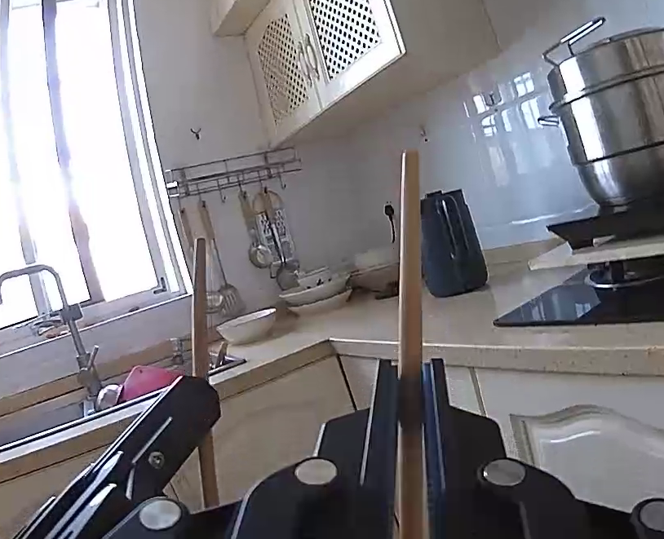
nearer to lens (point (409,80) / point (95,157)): point (409,80)
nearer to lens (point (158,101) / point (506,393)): point (506,393)
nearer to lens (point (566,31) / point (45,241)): point (566,31)
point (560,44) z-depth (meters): 0.76
